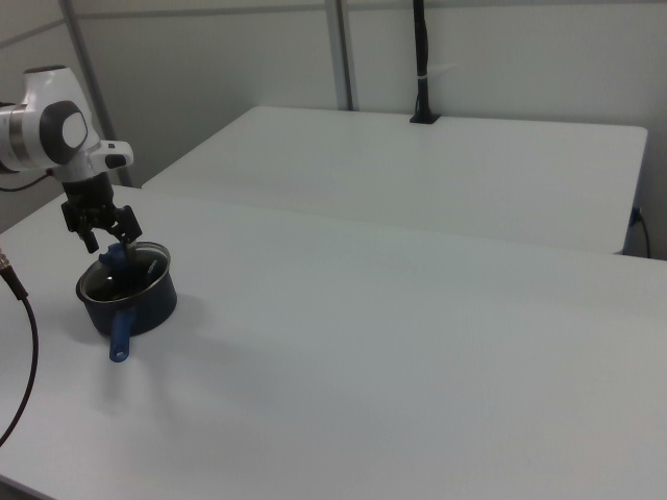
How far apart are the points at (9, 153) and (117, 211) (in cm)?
20.9
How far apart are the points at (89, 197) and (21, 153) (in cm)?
16.5
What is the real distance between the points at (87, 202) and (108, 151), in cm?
9.6
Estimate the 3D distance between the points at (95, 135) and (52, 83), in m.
0.12
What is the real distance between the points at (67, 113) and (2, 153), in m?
0.11
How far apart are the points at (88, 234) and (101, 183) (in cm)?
14.0
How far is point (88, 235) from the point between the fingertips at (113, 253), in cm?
5.6
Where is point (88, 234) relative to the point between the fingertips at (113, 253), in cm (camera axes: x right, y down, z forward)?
-4.5, -3.5, -0.2
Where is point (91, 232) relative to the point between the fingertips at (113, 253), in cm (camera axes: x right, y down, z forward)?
-4.2, -3.9, 0.4
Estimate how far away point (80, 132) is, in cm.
96.8
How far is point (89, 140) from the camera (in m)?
1.03
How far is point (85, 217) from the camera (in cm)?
111.2
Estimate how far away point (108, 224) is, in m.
1.11
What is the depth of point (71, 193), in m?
1.06
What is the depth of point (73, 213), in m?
1.14
